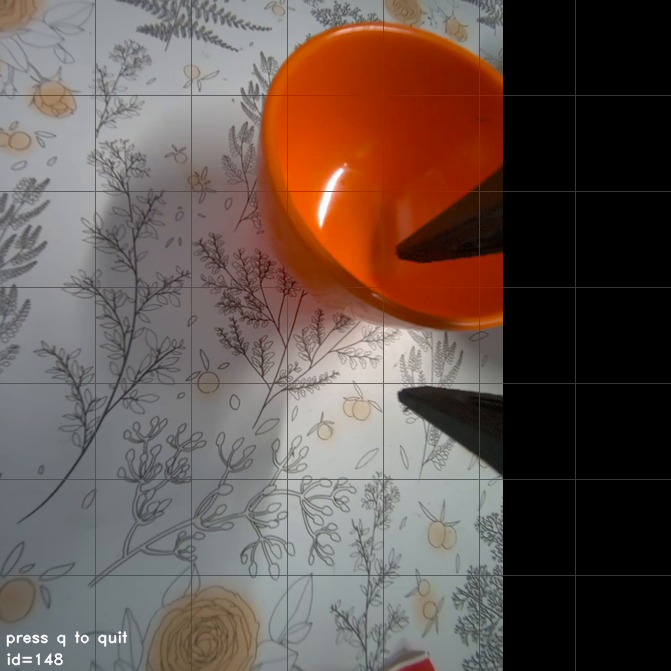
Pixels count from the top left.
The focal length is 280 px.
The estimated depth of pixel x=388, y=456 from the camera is 13.7 cm.
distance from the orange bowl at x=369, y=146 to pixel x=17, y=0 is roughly 17.3 cm
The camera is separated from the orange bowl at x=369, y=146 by 12.5 cm.
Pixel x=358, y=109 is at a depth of 11.1 cm.
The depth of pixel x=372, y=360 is 14.2 cm.
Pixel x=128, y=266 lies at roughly 12.3 cm from the camera.
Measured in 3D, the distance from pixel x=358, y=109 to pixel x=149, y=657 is 22.0 cm.
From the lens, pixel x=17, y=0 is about 13.0 cm away.
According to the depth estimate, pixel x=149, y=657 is 10.5 cm from the camera.
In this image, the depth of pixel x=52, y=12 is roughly 13.3 cm.
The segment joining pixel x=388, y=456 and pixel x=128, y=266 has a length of 14.3 cm.
